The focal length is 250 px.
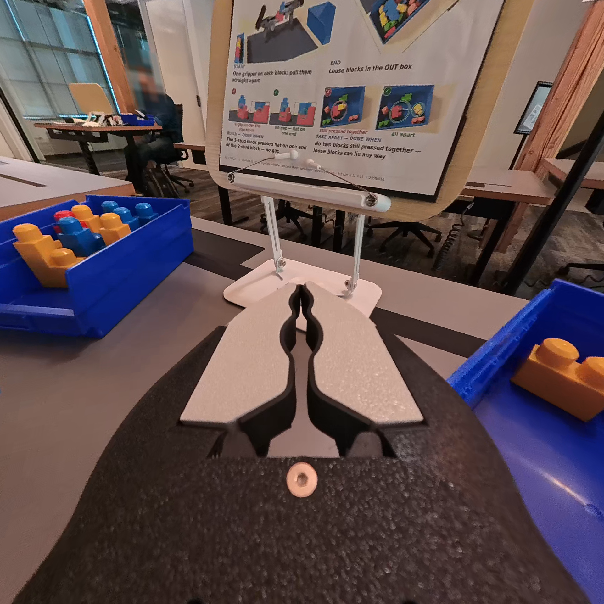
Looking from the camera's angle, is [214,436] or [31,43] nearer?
[214,436]

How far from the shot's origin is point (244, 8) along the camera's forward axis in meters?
0.293

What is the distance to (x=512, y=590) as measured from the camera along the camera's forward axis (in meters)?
0.038

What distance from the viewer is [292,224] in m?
2.722

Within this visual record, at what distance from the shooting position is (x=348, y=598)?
0.121ft

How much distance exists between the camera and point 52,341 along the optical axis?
321 millimetres

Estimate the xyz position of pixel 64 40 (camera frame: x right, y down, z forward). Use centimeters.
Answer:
(-423.6, -466.9, 452.9)

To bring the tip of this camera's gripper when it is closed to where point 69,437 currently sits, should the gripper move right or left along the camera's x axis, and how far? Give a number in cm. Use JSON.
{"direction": "left", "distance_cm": 20.7}

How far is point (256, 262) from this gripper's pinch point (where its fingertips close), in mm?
374

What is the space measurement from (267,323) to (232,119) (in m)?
0.346

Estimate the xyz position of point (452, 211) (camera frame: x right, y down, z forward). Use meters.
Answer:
(0.812, -0.486, 1.367)

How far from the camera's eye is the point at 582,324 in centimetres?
25.7

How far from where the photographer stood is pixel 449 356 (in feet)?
1.020

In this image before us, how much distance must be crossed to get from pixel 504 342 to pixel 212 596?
24.8 centimetres

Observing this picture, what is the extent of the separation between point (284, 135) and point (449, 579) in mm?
359

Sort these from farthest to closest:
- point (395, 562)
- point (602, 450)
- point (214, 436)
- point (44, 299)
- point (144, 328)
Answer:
point (44, 299), point (144, 328), point (602, 450), point (214, 436), point (395, 562)

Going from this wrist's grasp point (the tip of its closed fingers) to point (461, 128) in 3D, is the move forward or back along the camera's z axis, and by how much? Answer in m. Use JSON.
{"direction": "forward", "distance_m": 0.075}

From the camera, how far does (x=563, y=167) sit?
1.268 meters

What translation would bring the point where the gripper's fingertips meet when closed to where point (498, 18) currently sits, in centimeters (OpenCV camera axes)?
(15.2, -21.2, 5.3)

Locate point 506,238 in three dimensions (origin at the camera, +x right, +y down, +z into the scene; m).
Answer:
(1.721, -0.535, 2.128)

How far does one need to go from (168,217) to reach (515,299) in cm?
58.5

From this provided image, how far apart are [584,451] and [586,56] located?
2.485 metres

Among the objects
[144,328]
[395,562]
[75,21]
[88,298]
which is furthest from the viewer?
[75,21]

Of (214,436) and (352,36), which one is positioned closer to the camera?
(214,436)

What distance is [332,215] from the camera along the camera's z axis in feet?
9.986

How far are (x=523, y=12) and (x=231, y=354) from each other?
0.322 metres

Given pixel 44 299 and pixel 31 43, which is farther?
pixel 31 43
